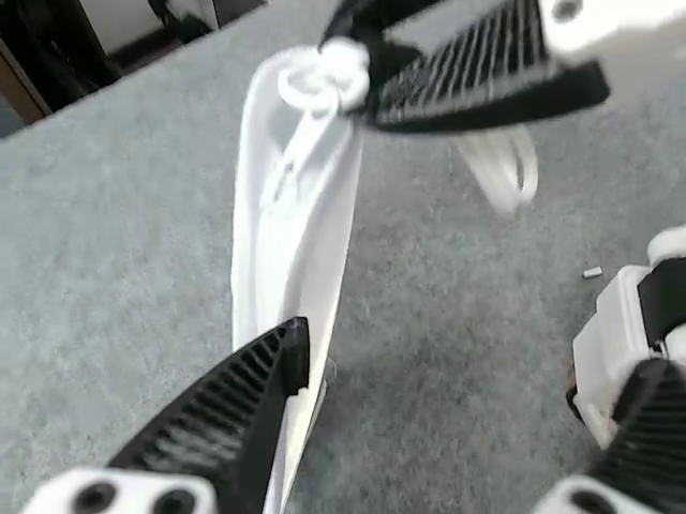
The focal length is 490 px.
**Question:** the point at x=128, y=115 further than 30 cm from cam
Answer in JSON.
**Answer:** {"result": true}

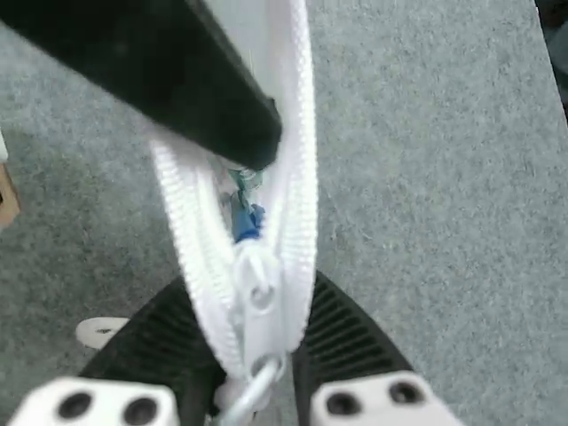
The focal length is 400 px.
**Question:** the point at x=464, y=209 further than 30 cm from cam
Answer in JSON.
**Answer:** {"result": true}

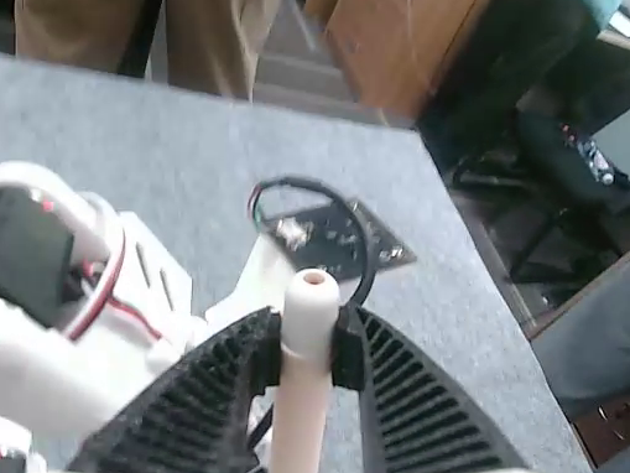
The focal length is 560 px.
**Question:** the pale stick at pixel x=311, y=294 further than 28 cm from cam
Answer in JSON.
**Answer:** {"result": false}

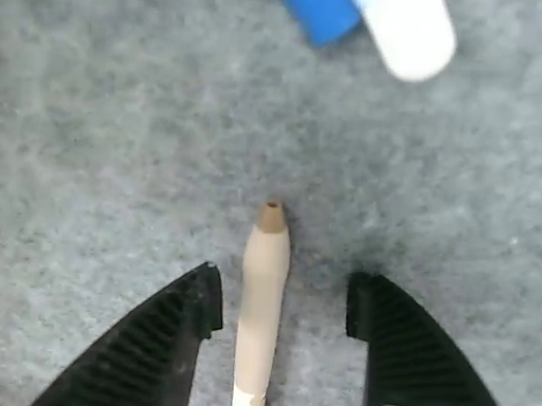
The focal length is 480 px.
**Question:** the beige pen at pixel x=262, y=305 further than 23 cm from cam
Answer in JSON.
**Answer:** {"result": false}

